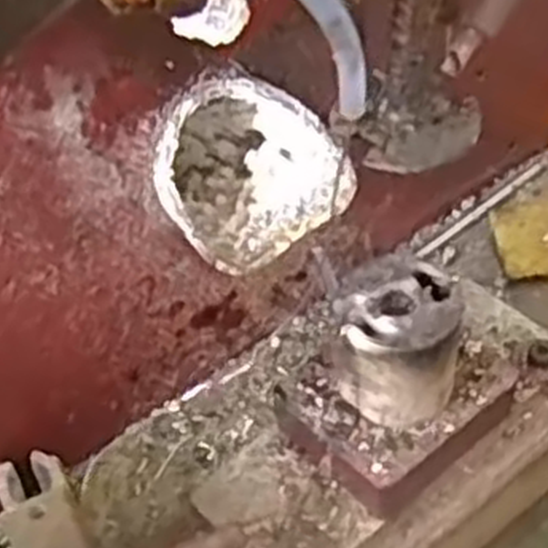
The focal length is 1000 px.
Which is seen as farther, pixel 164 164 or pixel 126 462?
pixel 126 462

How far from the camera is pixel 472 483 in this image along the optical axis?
314 millimetres

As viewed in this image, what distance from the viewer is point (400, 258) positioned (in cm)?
28.5

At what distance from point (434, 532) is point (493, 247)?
120 millimetres

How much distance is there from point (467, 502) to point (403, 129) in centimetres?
14.2

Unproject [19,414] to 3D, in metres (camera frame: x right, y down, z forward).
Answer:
(-0.080, 0.044, 0.309)

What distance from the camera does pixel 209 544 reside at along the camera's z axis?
0.886ft

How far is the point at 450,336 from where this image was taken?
0.887ft

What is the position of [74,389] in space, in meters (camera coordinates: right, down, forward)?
(-0.064, 0.037, 0.317)

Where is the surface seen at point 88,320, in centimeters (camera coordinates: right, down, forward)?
(-5.7, 1.5, 30.7)

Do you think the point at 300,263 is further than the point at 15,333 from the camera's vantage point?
Yes

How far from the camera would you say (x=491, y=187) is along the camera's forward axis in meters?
0.40

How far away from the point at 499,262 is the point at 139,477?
0.15 m

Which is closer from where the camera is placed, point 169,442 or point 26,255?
point 26,255

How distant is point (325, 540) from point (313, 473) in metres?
0.02

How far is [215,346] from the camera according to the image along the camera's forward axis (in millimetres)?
344

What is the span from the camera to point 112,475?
1.070ft

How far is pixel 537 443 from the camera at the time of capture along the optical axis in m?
0.32

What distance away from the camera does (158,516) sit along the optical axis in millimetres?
314

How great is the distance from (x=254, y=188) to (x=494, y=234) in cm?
10.9

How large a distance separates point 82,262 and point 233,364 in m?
0.08
